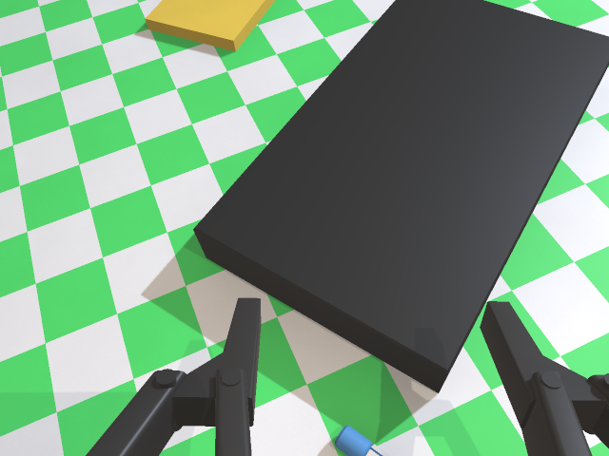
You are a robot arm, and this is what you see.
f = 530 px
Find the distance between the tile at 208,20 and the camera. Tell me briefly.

That's 13.1 inches.

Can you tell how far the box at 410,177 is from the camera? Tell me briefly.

Its depth is about 9.1 inches.

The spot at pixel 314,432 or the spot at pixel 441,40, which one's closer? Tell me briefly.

Looks like the spot at pixel 314,432.

